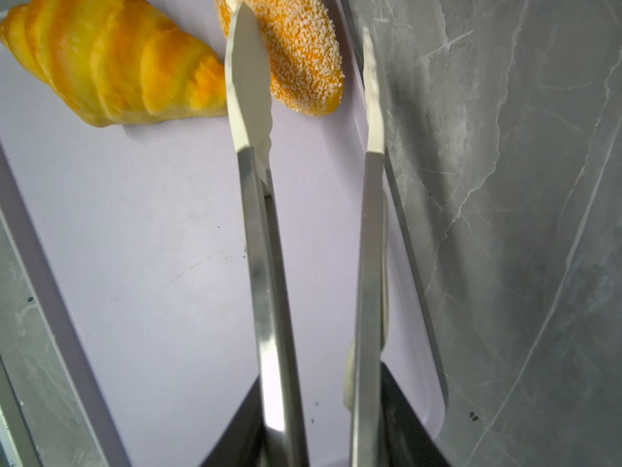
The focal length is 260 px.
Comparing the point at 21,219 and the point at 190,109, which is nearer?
the point at 190,109

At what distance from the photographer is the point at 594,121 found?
0.198 meters

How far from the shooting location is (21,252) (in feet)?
0.661

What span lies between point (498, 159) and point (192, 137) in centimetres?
23.7

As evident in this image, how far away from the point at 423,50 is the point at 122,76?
0.668 ft

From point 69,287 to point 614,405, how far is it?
1.553ft

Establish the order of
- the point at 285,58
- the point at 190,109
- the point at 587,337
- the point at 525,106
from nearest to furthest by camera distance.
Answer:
the point at 285,58, the point at 190,109, the point at 525,106, the point at 587,337

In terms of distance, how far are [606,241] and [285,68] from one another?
0.947 ft

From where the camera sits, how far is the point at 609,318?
0.219 metres

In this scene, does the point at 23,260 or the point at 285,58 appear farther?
the point at 23,260

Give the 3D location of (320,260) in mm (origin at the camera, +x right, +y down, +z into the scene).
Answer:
(8, 20, 208)

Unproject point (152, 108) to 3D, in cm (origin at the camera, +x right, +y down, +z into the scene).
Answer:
(-10.1, -7.6, 17.1)

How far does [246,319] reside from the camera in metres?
0.214

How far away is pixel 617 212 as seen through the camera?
207 millimetres

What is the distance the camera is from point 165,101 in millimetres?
168

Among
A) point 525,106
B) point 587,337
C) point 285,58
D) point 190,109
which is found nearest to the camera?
point 285,58

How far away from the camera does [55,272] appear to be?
20.9cm

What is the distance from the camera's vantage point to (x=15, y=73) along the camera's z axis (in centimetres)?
19.1

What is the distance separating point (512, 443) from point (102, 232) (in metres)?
0.383

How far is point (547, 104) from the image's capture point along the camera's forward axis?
19.7 centimetres

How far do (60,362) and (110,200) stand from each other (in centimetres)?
12.3

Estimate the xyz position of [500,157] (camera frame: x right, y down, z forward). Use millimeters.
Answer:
(152, -57, 202)

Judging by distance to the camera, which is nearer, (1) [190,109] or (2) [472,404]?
(1) [190,109]
